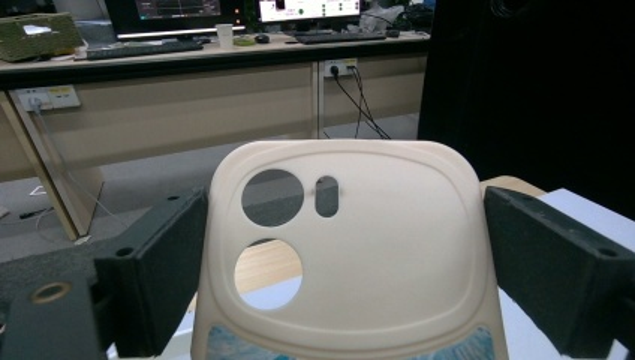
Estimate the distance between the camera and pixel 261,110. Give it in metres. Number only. 1.6
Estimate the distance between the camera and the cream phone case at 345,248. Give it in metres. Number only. 0.1
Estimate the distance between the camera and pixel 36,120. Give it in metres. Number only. 1.2
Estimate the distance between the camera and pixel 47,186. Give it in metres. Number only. 1.4
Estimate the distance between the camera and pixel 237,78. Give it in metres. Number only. 1.4
